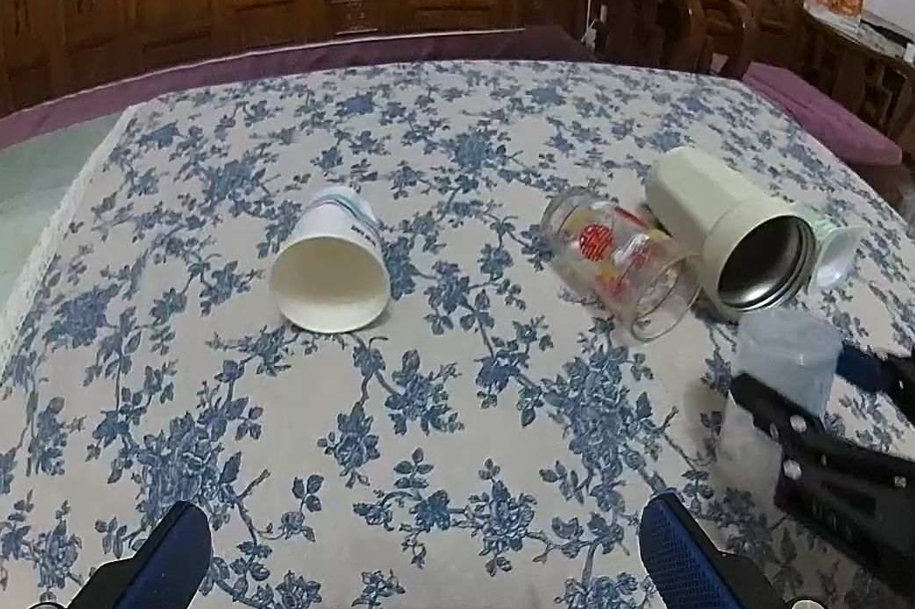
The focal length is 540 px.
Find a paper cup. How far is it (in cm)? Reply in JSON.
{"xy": [328, 280], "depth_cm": 30.9}
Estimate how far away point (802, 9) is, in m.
1.14
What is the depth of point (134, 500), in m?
0.25
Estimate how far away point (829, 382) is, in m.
0.20
